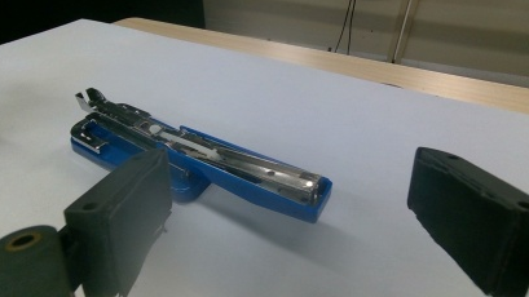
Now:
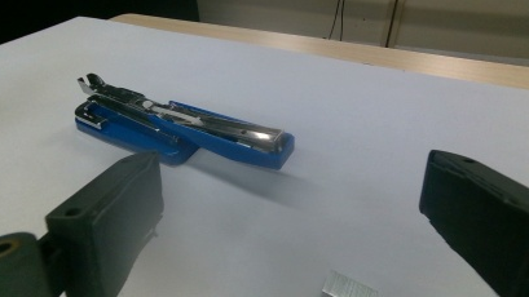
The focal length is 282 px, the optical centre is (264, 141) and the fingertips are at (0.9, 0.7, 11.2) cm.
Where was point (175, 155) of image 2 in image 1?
[185, 191]
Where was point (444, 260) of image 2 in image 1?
out of view
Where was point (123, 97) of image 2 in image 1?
[127, 118]
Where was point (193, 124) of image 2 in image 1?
[209, 158]
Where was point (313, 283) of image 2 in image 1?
out of view
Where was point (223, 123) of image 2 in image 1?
[243, 159]
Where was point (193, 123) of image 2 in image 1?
[208, 156]
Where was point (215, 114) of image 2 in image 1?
[232, 145]
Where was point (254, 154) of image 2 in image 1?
[284, 202]
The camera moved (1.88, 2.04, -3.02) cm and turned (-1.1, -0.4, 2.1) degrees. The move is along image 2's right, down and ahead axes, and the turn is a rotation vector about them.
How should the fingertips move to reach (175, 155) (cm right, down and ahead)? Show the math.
Same point in image 1: (185, 191)
Lens distortion: small
Without the rotation = (185, 191) rotated by (1.1, 0.4, -2.1) degrees = (189, 188)
Shift in y = 188 − 155 = 33 px
Pixels from centre = 188 − 141 = 47 px
Depth = (focal length × move down − pixels from centre × move ahead) ÷ shift = (282 × 2.04 − 47 × (-3.02)) ÷ 33 = (575.28 − (-141.94)) ÷ 33 = 717.22 ÷ 33 = 21.7 cm
Right of the camera = (x − centre x) × depth ÷ focal length = (175 − 264) × 21.7 ÷ 282 = -6.8 cm
Down from the camera = (y − centre y) × depth ÷ focal length = (155 − 141) × 21.7 ÷ 282 = 1.1 cm
From the fingertips = (right, down, depth) − fingertips = (-6.8, 1.1, 21.7) − (0.9, 0.7, 11.2) = (-7.7, 0.4, 10.5) cm
If I closed now, would that point be between the fingertips? no
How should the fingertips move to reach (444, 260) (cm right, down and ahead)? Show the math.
Same point in image 1: out of view, so can't triangulate
Estimated depth ≈ 14.9 cm
Right of the camera = (x − centre x) × depth ÷ focal length = (444 − 264) × 14.9 ÷ 282 = 9.5 cm
Down from the camera = (y − centre y) × depth ÷ focal length = (260 − 141) × 14.9 ÷ 282 = 6.3 cm
From the fingertips = (right, down, depth) − fingertips = (9.5, 6.3, 14.9) − (0.9, 0.7, 11.2) = (8.6, 5.6, 3.7) cm
If I closed now, would that point be between the fingertips? no
